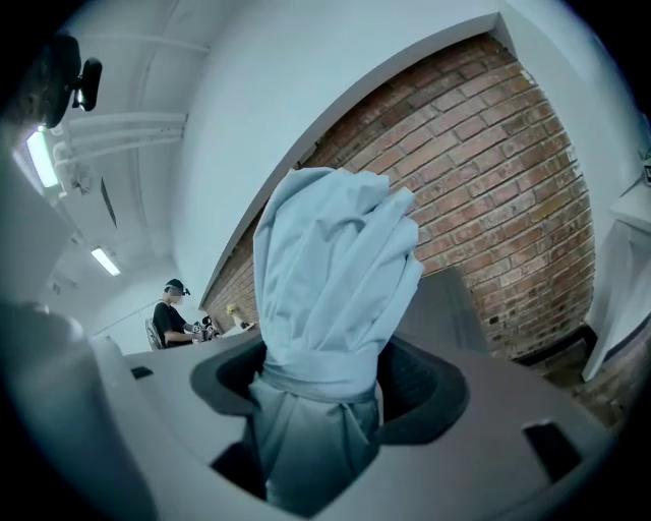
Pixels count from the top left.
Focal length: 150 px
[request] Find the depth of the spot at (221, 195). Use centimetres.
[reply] Roughly 83.7 centimetres.
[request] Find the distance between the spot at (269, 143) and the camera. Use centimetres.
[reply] Roughly 53.1 centimetres.
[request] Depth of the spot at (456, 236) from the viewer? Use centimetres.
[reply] Roughly 43.6 centimetres.
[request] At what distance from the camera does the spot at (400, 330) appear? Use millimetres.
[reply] Roughly 371 millimetres.
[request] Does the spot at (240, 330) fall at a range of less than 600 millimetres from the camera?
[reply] No.
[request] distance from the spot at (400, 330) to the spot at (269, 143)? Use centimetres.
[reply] Roughly 81.6 centimetres.
